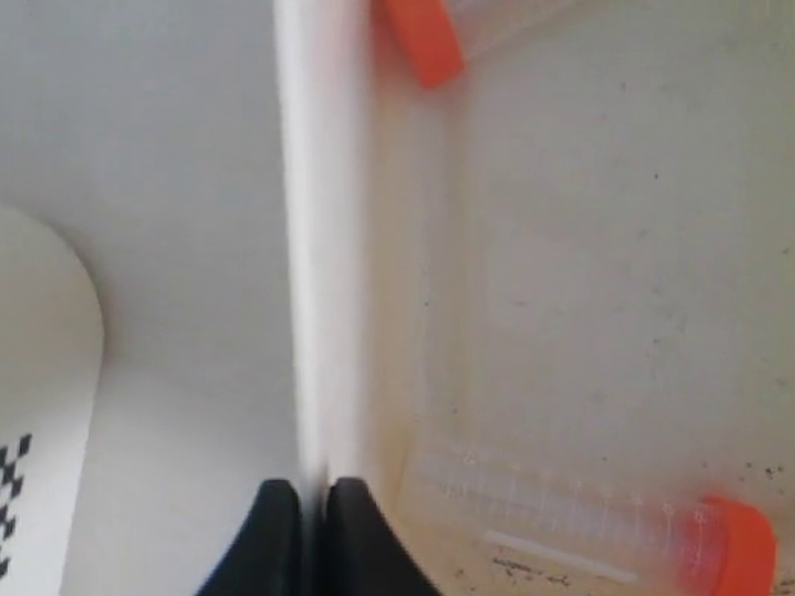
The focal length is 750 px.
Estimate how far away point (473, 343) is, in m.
0.247
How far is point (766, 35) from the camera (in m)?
0.216
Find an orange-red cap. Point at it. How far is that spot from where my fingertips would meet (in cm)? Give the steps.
Where the fingertips would meet: pixel (309, 535), depth ~ 12.0 cm
Orange-red cap: pixel (422, 23), depth ~ 23.3 cm
Ahead = object depth - fingertip depth = 23.3 - 12.0 = 11.3 cm
Right of the fingertips ~ 3.4 cm
Down from the fingertips ~ -12.8 cm
Total distance = sqrt(ahead**2 + right**2 + down**2) = sqrt(11.3**2 + 3.4**2 + (-12.8)**2) = 17.4 cm
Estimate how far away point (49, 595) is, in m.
0.282
